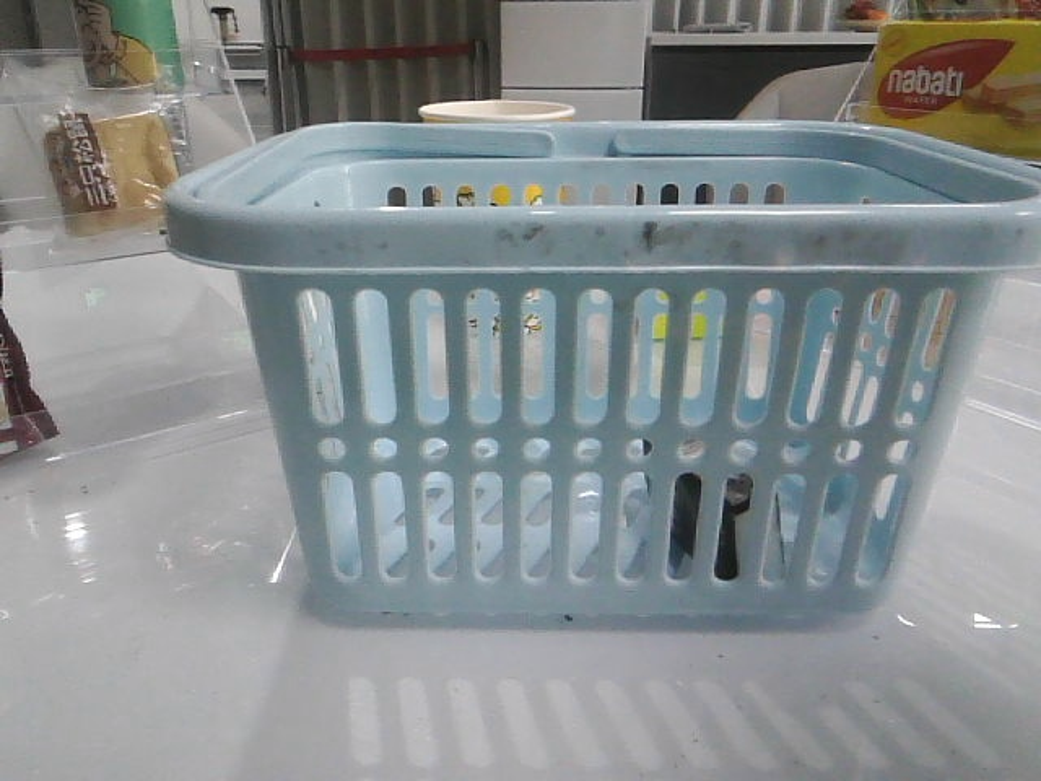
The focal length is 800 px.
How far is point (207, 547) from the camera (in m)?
0.395
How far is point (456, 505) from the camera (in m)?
0.309
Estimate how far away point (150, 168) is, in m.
0.552
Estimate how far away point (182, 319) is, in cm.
69.8
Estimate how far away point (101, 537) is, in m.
0.400
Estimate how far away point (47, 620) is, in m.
0.346
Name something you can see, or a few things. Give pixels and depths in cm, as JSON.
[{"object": "packaged bread in clear wrapper", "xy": [113, 174], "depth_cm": 53.4}, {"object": "dark tissue pack", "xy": [726, 557], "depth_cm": 32.7}, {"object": "grey armchair", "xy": [840, 91], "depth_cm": 166.1}, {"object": "green cartoon drink bottle", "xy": [122, 43], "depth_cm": 56.0}, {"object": "yellow nabati wafer box", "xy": [971, 83], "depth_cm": 58.9}, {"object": "red snack packet", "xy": [25, 422], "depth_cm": 46.0}]
